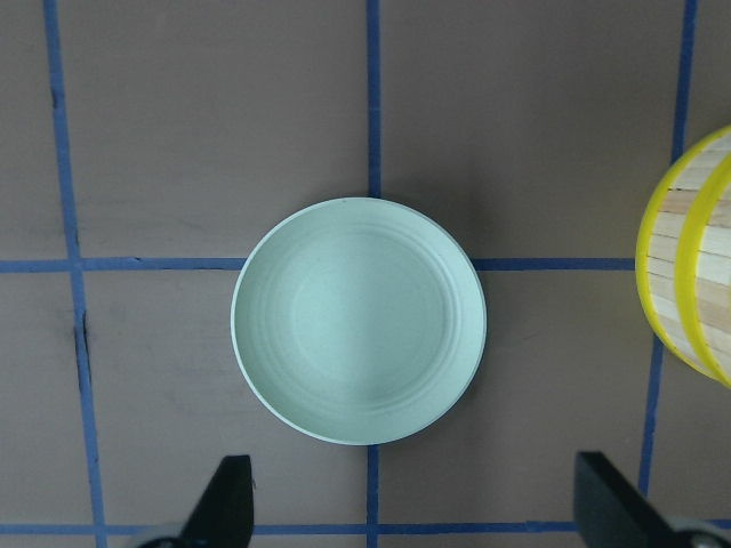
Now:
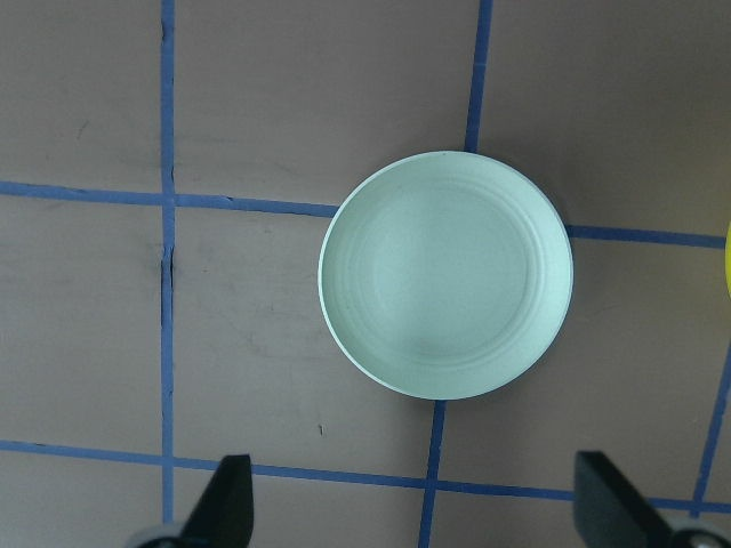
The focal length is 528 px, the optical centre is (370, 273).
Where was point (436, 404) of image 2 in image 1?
[369, 449]
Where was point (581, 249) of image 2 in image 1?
[496, 281]
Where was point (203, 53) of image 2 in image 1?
[97, 116]
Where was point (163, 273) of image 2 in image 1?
[77, 339]
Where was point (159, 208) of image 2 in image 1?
[67, 274]
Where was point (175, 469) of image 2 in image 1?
[109, 538]
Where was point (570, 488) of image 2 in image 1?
[513, 519]
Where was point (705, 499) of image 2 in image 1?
hidden
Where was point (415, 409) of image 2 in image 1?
[347, 456]
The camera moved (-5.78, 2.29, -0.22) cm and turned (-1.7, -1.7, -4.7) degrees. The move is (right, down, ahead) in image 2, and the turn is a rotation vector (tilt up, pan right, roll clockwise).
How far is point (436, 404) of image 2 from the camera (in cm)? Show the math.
Match in image 1: (369, 449)
Lens distortion: small
With the camera's turn undone = (369, 449) rotated by (1.7, 1.7, 4.7) degrees = (371, 432)
Parallax in x = 371 - 436 = -65 px
Pixels from centre = 371 - 370 = 1 px
Depth = (focal length × move right - pixels from centre × move ahead) / parallax = (528 × (-5.78) - 1 × (-0.22)) / (-65) = (-3051.84 - (-0.22)) / (-65) = -3051.62 / (-65) = 46.9 cm
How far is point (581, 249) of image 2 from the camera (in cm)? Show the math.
Match in image 1: (496, 281)
Lens distortion: small
With the camera's turn undone = (496, 281) rotated by (1.7, 1.7, 4.7) degrees = (512, 276)
Parallax in x = 512 - 581 = -69 px
Pixels from centre = 512 - 370 = 142 px
Depth = (focal length × move right - pixels from centre × move ahead) / parallax = (528 × (-5.78) - 142 × (-0.22)) / (-69) = (-3051.84 - (-31.24)) / (-69) = -3020.6 / (-69) = 43.8 cm
